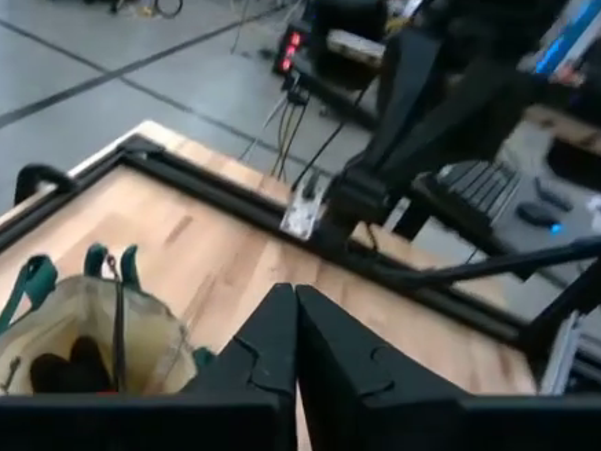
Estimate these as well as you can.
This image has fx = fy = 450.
[request] Let me know the depth of the surface at x=125, y=113. Measure in centimetres.
[reply] 259 cm.
[request] I'm trying to figure out if the surface at x=22, y=54 or the surface at x=195, y=347 is closer to the camera. Which?
[reply] The surface at x=195, y=347.
[request] Camera-to-surface at x=145, y=101 range (centimetres)?
[reply] 281 cm.
